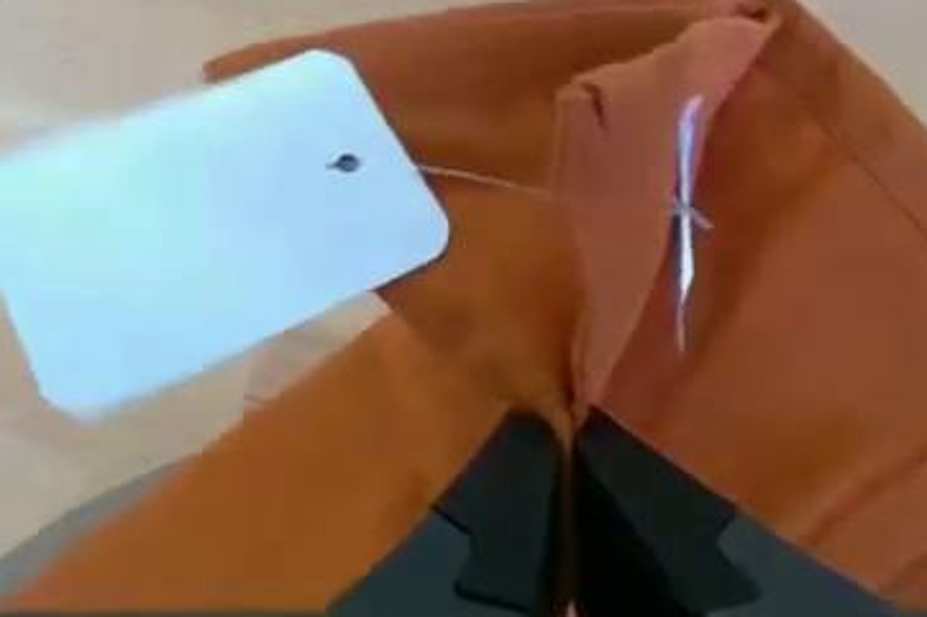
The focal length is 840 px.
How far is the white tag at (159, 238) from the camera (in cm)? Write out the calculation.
Physical span: about 5.3 cm
Edges: (7, 303), (395, 138)
Span in the image = sqrt((395 - 7)^2 + (303 - 138)^2) = 422 px
Distance from the camera = focal length * physical span / span in the image = 840 * 5.3 / 422 = 10.5 cm
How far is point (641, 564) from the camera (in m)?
0.07
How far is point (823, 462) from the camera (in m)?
0.17
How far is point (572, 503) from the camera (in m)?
0.09
